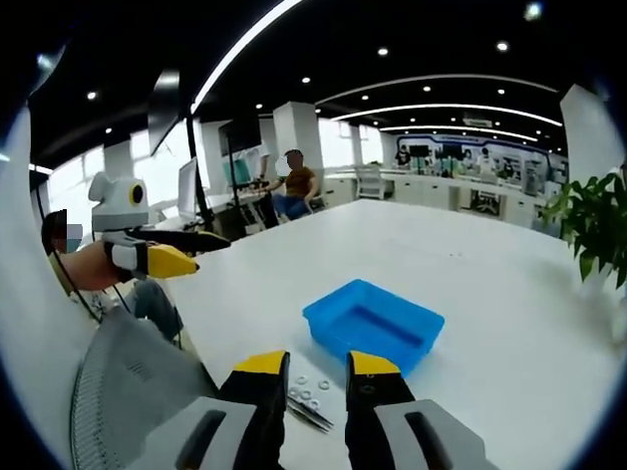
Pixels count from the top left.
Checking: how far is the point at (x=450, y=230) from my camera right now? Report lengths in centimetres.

65.9 centimetres

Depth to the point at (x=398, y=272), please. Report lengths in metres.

0.446 metres

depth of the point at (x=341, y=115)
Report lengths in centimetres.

463.8 centimetres

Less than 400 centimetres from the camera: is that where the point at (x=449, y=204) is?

yes

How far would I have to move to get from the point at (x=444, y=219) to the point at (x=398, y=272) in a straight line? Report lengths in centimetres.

52.7 centimetres

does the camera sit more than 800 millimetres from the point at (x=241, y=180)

yes

